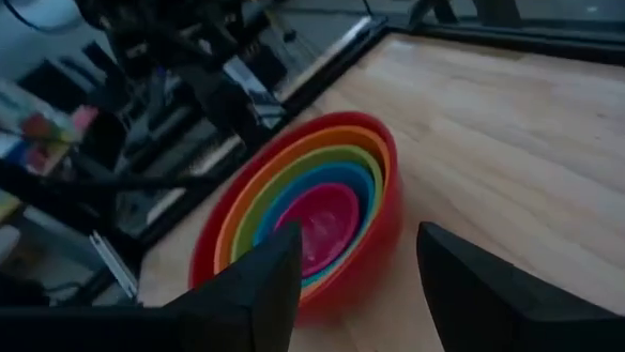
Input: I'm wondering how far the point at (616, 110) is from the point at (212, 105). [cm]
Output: Close to 61.3 cm.
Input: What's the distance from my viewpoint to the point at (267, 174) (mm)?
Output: Approximately 450 mm.
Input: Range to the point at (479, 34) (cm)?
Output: About 50.2 cm from the camera.
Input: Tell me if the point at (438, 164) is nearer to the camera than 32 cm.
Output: No
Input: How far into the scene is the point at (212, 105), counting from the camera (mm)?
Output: Roughly 683 mm.
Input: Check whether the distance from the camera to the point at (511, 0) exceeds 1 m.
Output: No
